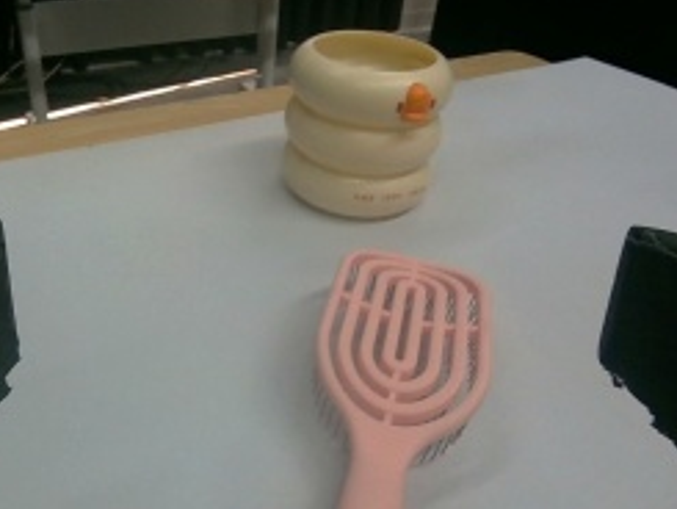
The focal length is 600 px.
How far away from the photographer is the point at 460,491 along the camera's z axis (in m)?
0.250

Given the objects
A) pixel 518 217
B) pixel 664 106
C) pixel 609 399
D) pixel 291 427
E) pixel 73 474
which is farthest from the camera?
pixel 664 106

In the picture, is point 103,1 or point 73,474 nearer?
point 73,474

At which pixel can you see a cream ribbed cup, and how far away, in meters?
[368, 123], 0.354 meters

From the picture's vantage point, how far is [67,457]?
230mm

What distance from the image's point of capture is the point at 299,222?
1.270 ft

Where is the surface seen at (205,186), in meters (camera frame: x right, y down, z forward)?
(-0.093, -0.047, 0.408)

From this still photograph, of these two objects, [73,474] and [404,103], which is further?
[404,103]

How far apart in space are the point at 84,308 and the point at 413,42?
26.4cm

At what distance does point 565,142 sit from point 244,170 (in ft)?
0.928

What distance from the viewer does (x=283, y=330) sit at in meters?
0.305

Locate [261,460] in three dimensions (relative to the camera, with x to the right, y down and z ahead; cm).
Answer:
(-3.2, 8.3, 24.4)

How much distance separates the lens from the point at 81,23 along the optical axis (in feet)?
5.287

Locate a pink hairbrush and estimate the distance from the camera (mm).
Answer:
[402, 372], 255 mm

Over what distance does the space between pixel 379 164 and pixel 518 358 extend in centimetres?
13.5

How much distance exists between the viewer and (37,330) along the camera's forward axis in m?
0.278

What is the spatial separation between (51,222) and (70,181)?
0.165ft

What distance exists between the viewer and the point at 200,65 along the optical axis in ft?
7.060

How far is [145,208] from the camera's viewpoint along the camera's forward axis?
375 mm
